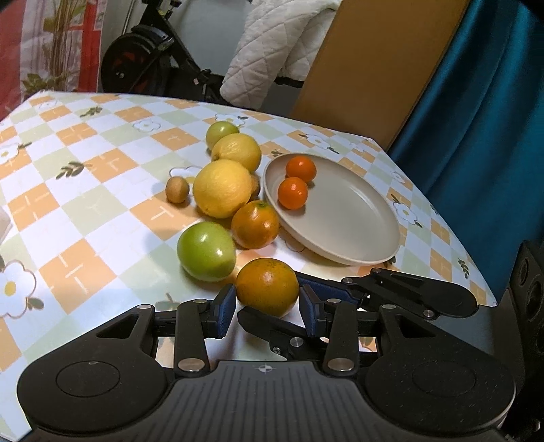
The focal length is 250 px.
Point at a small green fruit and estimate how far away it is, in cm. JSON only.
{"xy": [220, 132], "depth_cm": 30.6}
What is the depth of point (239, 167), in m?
0.24
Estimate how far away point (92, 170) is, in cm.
23.8
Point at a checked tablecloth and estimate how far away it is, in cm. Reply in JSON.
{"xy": [84, 210], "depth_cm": 20.2}
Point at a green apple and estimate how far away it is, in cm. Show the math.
Pixel: (206, 251)
Edges: (206, 221), (206, 282)
Apparent size = 282 - 221 = 61 px
True size ≈ 4.6 cm
Distance from the camera = focal length * true size / apparent size = 250 * 4.6 / 61 = 18.9 cm
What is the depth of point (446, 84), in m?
0.47
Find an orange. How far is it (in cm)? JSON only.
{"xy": [267, 290], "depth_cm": 14.5}
